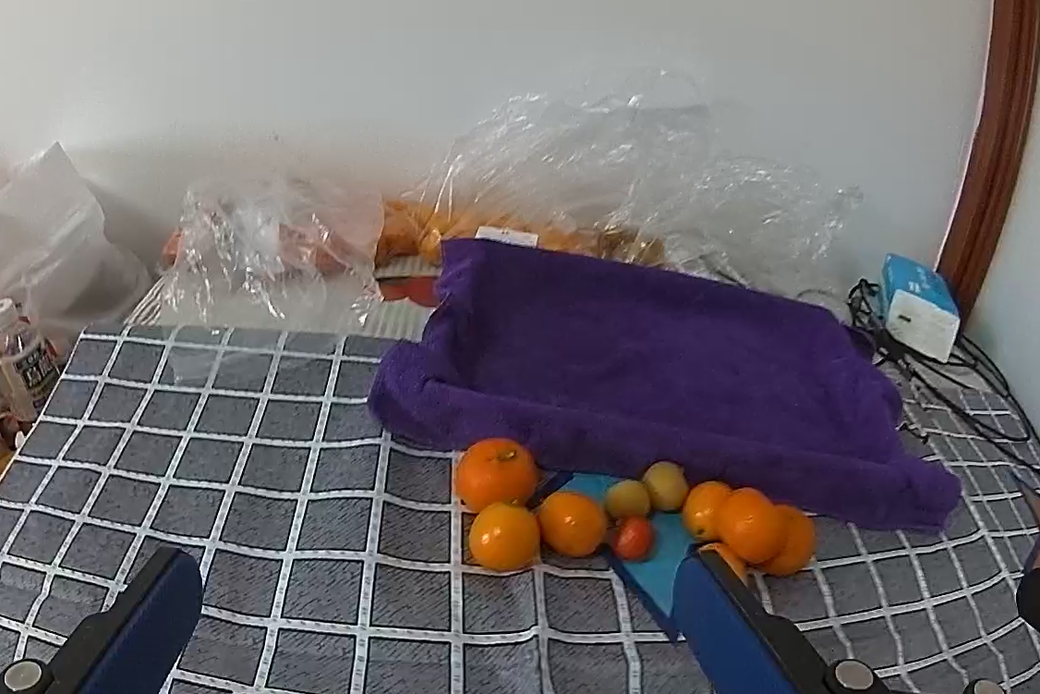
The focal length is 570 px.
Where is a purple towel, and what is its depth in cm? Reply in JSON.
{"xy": [614, 369], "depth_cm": 39.3}
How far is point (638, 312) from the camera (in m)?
0.453
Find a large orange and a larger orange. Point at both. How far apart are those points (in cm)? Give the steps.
Large orange: pixel (574, 523), depth ≈ 26.9 cm
Larger orange: pixel (748, 523), depth ≈ 24.2 cm
Difference in the image plane ≈ 8.4 cm
Depth difference = 26.9 - 24.2 = 2.7 cm
Distance = √(difference in the image plane² + depth difference²) = √(8.4² + 2.7²) = 8.8 cm
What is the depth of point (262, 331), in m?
0.399
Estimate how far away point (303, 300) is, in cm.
41.2
